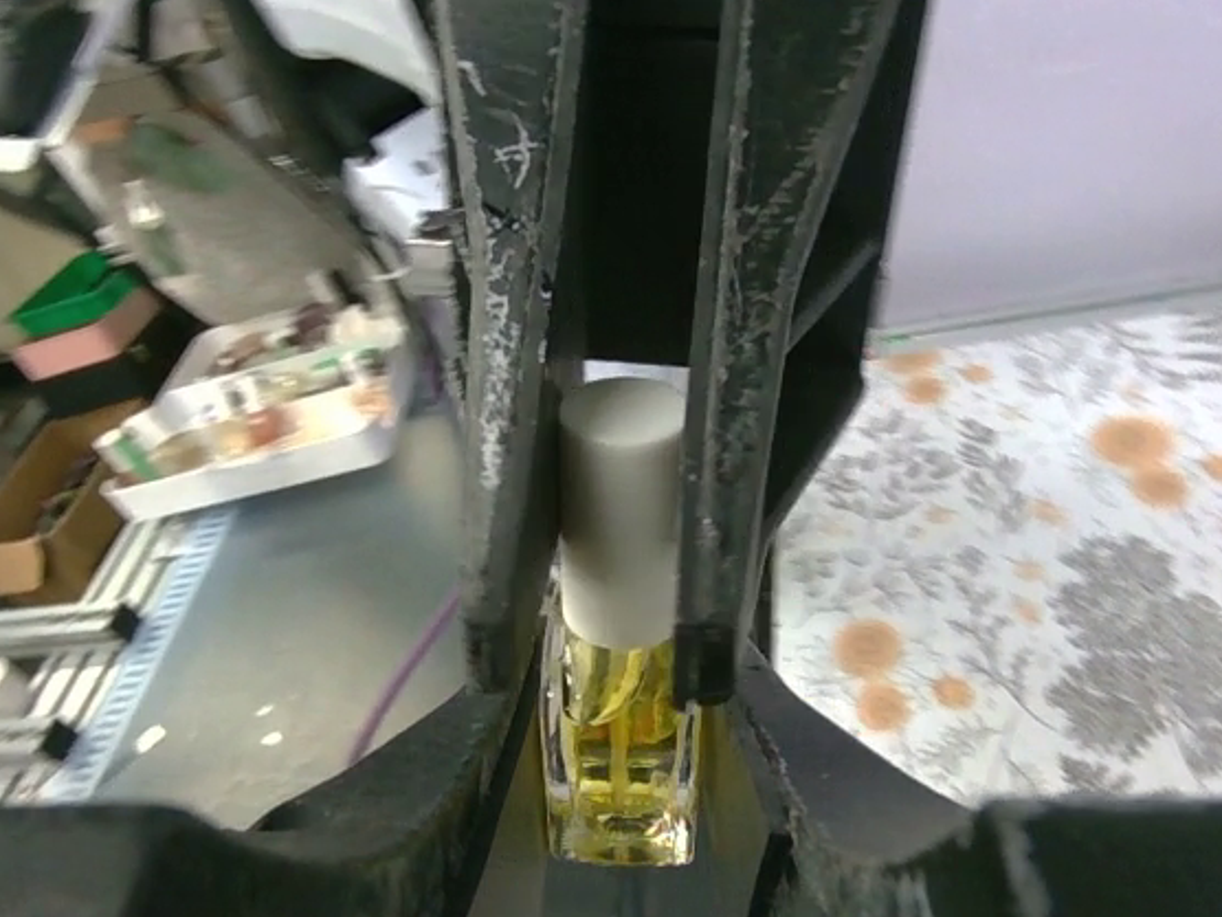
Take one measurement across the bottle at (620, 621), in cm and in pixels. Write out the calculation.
Physical size ≈ 6.3 cm
Edge pixels: (620, 379), (620, 865)
Apparent size = 865 − 379 = 486 px
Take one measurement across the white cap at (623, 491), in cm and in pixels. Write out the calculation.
Physical size ≈ 3.2 cm
Edge pixels: (623, 379), (623, 647)
Apparent size = 647 − 379 = 268 px
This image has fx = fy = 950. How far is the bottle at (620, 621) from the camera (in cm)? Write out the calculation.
Distance = focal length × physical size / apparent size = 950 × 6.3 / 486 = 12.3 cm
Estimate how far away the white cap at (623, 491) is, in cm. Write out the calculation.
Distance = focal length × physical size / apparent size = 950 × 3.2 / 268 = 11.3 cm
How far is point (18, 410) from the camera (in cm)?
233.5
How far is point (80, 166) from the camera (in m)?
0.920
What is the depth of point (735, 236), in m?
0.097
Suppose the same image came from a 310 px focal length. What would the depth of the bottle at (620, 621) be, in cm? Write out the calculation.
Distance = focal length × physical size / apparent size = 310 × 6.3 / 486 = 4.0 cm
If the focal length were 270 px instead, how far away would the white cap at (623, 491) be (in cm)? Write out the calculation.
Distance = focal length × physical size / apparent size = 270 × 3.2 / 268 = 3.2 cm
